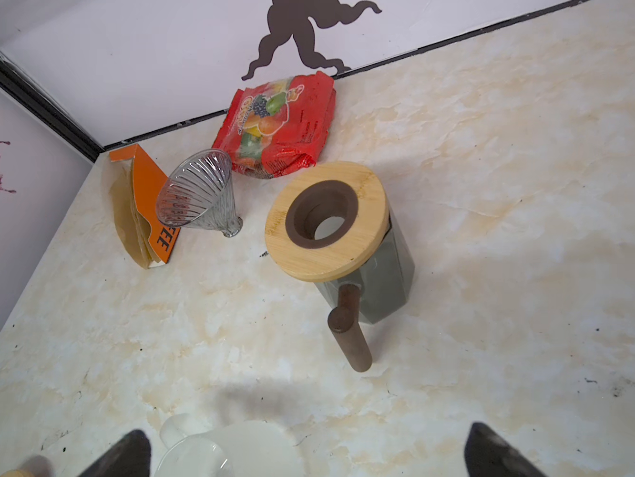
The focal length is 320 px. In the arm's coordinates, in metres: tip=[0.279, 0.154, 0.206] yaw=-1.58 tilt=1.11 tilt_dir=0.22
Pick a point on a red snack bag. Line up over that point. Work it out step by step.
Red snack bag: pixel (273, 134)
Where the gripper would land: (409, 472)
Error right in the picture ≈ -0.107 m
Error up in the picture ≈ 0.369 m
Picture right, in the arm's axes = (cos(yaw), sin(yaw)) = (cos(-1.58), sin(-1.58)) = (-0.009, -1.000)
Picture up, in the arm's axes = (-sin(yaw), cos(yaw)) = (1.000, -0.009)
Move = error right × picture right + error up × picture up = -0.107 × (-0.009, -1.000) + 0.369 × (1.000, -0.009) = (0.370, 0.104) m
Target = tip + move = (0.279, 0.154) + (0.370, 0.104) = (0.649, 0.258) m
Length of the move = √(0.370² + 0.104²) = 0.384 m
Lined up already (within 0.02 m)? 0.384 ≥ 0.02, so no
